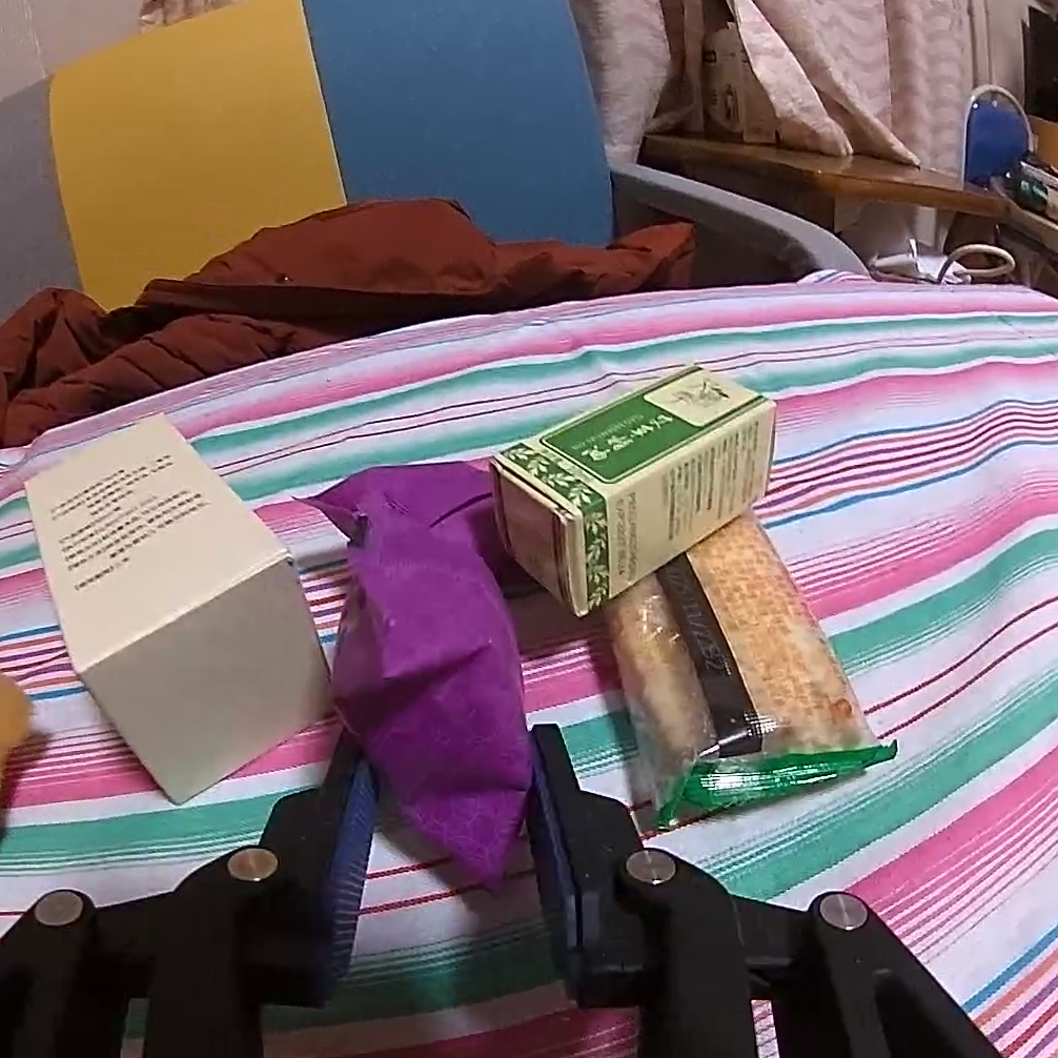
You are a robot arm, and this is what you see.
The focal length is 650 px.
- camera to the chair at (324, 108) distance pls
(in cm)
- 68.1 cm
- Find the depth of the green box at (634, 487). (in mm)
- 134 mm
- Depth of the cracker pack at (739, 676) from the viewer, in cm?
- 12.8 cm
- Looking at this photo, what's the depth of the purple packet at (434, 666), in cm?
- 9.7 cm
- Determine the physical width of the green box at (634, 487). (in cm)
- 4.1 cm
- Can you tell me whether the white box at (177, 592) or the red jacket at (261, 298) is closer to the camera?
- the white box
